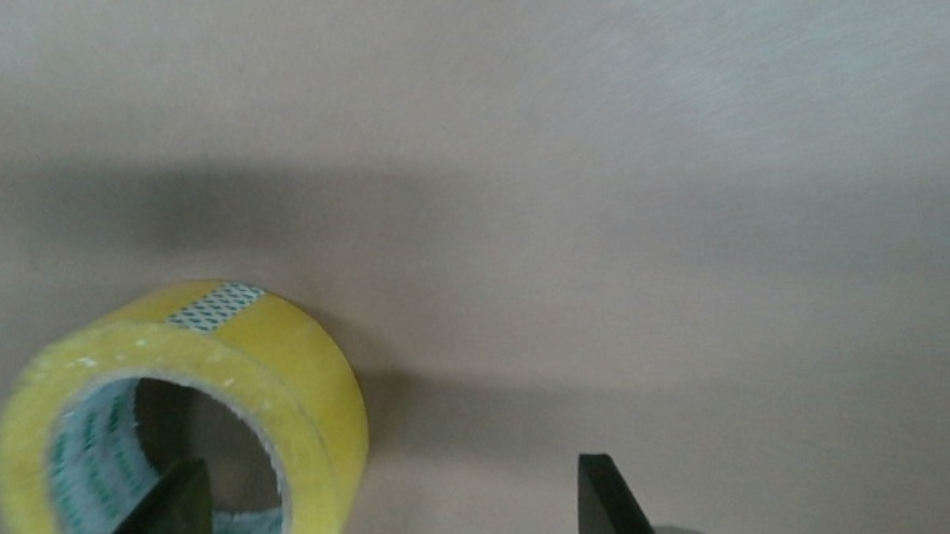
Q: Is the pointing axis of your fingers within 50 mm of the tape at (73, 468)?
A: no
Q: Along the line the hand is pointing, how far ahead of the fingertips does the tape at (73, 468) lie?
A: 0.026 m
